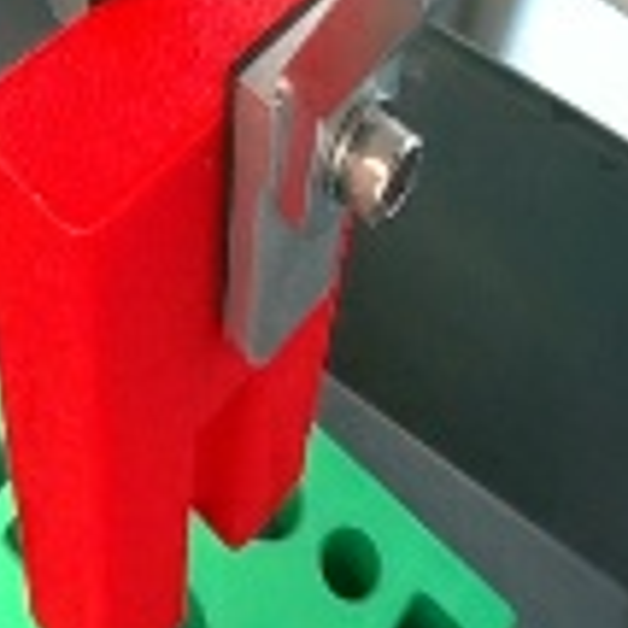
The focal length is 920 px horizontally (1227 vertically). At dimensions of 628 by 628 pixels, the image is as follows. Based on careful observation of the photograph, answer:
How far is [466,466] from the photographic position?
48.0 cm

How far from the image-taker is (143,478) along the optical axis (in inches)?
6.03

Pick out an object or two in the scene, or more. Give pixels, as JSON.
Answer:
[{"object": "board", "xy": [14, 625]}]

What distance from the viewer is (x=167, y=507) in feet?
0.54

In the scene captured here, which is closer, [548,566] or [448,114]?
[448,114]

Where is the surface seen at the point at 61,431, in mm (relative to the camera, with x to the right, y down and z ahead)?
(-40, 14, 141)

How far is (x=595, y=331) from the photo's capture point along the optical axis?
420mm

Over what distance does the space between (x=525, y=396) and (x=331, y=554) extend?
4.32 inches

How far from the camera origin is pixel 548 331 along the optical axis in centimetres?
43.1

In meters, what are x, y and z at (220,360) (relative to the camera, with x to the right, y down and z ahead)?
(-0.016, 0.006, 0.156)

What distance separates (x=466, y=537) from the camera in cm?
46.5

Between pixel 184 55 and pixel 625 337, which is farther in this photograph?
pixel 625 337

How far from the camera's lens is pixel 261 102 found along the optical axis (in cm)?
12.3

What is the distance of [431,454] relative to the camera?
484mm

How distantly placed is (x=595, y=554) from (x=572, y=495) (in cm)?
2.7

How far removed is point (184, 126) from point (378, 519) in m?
0.30

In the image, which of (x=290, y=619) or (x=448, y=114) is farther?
(x=448, y=114)
